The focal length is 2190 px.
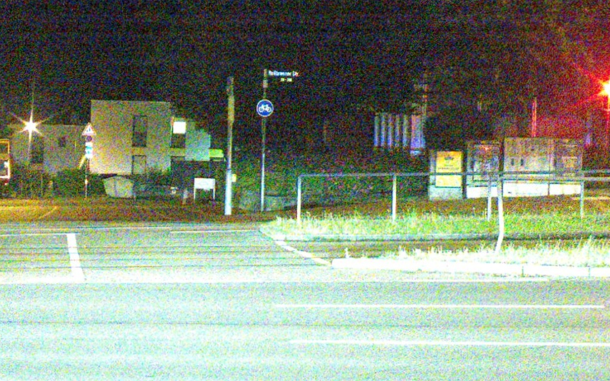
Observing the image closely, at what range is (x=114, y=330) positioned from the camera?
18.0 metres

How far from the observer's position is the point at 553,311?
2012 centimetres

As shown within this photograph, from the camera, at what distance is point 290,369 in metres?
15.4

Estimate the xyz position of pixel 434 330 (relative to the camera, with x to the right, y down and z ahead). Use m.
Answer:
(1.08, 1.17, 18.51)

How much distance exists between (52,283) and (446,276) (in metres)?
4.42

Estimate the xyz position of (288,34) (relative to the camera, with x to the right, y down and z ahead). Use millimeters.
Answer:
(-437, -4100, 57994)

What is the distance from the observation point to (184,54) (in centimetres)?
7596

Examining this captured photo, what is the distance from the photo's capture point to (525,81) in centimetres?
5168

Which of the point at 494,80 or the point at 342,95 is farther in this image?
the point at 342,95

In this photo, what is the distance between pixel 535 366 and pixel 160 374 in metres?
2.78

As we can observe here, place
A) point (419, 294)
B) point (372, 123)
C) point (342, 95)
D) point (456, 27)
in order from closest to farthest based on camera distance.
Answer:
point (419, 294)
point (342, 95)
point (456, 27)
point (372, 123)

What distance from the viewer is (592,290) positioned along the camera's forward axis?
2208 centimetres

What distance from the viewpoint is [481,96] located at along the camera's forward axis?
63.6m

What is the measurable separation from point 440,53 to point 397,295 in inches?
1287

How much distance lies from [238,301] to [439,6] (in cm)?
3947

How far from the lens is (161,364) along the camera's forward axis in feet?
50.8

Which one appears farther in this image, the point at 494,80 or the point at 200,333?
the point at 494,80

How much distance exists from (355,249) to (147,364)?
15.0 meters

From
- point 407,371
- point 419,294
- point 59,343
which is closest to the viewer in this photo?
point 407,371

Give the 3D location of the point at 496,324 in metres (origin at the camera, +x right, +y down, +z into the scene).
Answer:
(1.65, 1.14, 18.96)

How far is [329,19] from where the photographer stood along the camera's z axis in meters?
57.9

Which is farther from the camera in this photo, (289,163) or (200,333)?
(289,163)

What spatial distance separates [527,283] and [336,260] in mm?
4894
